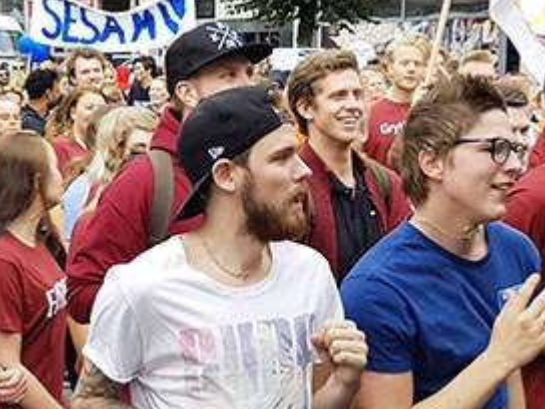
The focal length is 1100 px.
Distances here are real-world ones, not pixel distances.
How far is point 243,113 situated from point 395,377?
0.79 m

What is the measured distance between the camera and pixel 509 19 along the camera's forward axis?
7943 mm

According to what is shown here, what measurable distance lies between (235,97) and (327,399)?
2.67ft

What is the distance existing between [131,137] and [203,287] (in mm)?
2597

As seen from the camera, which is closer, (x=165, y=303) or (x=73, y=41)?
(x=165, y=303)

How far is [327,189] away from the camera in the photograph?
4.01m

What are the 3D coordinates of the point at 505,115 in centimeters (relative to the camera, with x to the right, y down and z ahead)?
(66, -25, 316)

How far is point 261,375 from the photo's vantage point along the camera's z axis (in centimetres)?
276

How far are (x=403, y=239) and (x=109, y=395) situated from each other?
2.97 feet

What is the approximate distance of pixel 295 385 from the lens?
2.82m

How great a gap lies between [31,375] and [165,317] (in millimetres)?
1172

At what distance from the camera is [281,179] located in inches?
112

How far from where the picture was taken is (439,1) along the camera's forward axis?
92.0 feet

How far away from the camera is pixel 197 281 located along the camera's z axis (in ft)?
9.06

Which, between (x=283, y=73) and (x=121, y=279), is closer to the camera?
(x=121, y=279)

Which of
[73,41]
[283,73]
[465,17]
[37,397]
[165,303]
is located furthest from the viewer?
[465,17]

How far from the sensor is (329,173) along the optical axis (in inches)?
159

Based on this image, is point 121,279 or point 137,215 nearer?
point 121,279

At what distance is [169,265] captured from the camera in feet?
9.16

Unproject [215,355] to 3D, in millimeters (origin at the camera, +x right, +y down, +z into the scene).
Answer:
(-143, 377, 2741)

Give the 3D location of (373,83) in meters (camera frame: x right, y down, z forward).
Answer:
(0.84, -1.01, 9.19)

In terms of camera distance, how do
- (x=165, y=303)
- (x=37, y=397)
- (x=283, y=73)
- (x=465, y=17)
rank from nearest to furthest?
(x=165, y=303) < (x=37, y=397) < (x=283, y=73) < (x=465, y=17)

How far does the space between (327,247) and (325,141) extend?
42 cm
